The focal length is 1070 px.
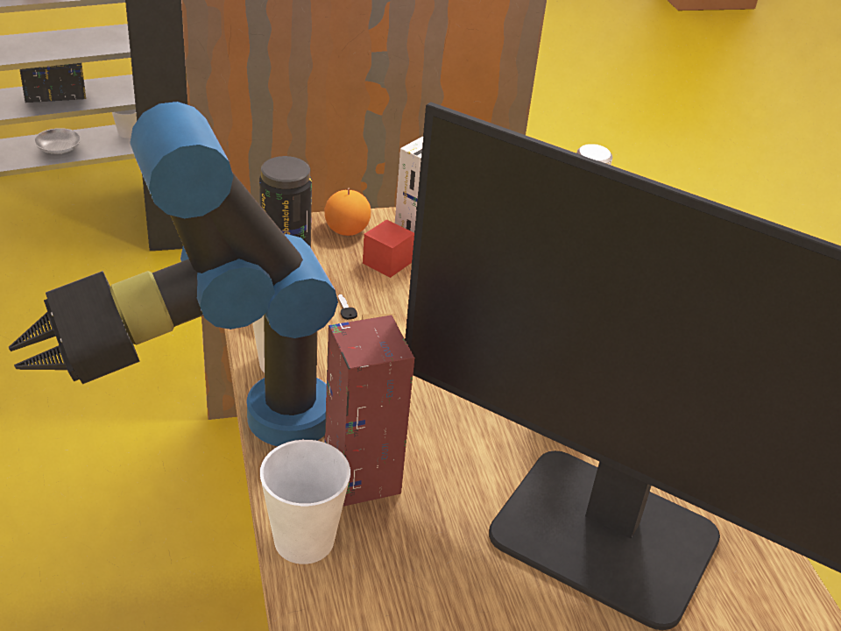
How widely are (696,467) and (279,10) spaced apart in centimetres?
105.2

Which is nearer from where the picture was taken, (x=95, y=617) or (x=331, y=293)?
(x=331, y=293)

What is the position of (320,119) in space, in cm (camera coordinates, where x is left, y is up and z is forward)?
(17.4, 34.1, 186.0)

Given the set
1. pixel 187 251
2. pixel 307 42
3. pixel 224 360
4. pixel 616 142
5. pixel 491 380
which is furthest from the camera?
pixel 616 142

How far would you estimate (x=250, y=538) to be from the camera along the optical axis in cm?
200.1

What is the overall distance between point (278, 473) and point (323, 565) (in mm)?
108

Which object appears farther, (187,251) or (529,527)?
(529,527)

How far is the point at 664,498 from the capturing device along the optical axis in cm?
121.3

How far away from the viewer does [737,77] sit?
3766 mm

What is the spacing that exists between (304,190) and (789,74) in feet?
9.41

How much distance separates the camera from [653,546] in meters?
1.16

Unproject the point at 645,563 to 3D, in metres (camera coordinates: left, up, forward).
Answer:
(-0.239, -0.263, 1.138)

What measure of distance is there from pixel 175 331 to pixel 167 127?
152.0 cm

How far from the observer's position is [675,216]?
91.9cm

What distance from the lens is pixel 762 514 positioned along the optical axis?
1.04 m

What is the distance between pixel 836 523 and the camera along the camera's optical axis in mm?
996

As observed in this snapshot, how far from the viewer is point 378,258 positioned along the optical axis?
1.51 meters
